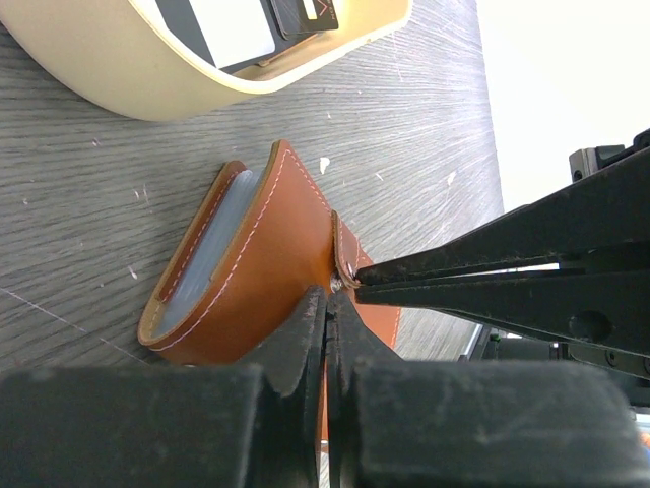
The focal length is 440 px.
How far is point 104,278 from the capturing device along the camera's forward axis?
11.3 cm

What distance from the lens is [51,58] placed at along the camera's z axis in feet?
0.306

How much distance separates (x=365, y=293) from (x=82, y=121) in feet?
0.329

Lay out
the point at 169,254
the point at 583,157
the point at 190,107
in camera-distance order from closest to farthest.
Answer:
the point at 190,107 → the point at 169,254 → the point at 583,157

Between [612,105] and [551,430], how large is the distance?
27.21 inches

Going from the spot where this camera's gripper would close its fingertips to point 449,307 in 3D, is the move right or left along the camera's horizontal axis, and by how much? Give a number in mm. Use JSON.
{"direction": "right", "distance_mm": 38}

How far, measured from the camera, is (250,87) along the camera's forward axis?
0.331ft

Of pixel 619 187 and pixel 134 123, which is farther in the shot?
pixel 134 123

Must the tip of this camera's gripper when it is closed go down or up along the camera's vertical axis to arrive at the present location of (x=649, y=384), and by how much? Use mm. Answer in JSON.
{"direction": "down", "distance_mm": 94}

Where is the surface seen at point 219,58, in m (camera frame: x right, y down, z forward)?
(-0.031, -0.055, 0.131)

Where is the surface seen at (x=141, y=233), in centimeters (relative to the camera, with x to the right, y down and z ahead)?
(-5.1, -0.3, 12.3)

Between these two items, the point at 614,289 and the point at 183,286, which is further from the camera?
the point at 183,286

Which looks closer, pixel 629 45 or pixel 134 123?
pixel 134 123

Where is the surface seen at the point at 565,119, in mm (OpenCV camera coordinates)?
(338, -175, 609)

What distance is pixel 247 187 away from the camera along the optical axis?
0.149m

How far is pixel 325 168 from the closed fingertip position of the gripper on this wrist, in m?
0.085

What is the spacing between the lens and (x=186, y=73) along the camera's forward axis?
0.090 meters

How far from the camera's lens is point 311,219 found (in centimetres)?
14.8

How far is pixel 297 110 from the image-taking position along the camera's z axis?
0.647 feet

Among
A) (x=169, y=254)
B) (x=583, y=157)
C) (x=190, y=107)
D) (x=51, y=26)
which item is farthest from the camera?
(x=583, y=157)

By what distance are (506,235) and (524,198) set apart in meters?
0.597

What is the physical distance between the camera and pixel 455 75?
18.34 inches

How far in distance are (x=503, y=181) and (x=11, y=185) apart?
0.670 m

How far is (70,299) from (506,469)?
0.106 meters

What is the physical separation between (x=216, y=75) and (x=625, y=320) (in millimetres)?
105

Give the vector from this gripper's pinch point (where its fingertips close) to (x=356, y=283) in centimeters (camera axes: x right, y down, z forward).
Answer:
(1.2, -0.5, 1.0)

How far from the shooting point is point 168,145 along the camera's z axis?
0.134 metres
